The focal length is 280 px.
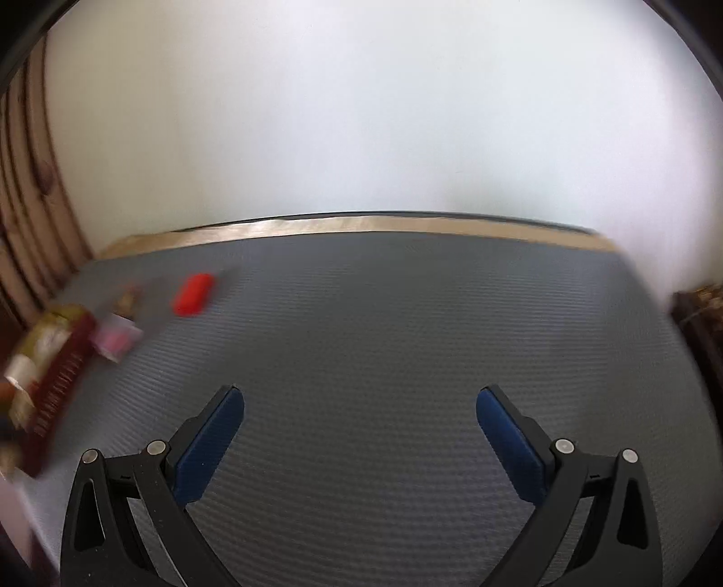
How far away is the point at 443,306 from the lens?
0.23 meters

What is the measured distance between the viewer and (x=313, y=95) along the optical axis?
31.3cm

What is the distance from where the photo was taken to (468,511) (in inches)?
4.19

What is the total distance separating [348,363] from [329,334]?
0.04 meters

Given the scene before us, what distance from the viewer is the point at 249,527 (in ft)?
0.36

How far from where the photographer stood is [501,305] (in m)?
0.22

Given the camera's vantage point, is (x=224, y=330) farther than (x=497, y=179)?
No

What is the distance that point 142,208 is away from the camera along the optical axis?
490 mm

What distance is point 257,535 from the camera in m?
0.11

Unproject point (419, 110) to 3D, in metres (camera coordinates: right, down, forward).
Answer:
(0.080, -0.266, 0.309)

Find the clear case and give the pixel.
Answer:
(116, 341)

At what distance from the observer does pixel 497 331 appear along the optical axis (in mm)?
200

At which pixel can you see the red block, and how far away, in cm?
(193, 293), 27.2 cm

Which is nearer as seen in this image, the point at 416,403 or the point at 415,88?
the point at 416,403

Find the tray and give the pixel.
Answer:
(49, 357)

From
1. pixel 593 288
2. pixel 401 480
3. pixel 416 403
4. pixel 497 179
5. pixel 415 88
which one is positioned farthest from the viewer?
pixel 497 179

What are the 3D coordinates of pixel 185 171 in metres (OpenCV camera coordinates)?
(-0.337, -0.258, 0.417)

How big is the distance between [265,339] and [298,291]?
2.62 inches

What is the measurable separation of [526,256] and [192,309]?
1.237 feet

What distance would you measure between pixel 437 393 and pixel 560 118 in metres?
0.41
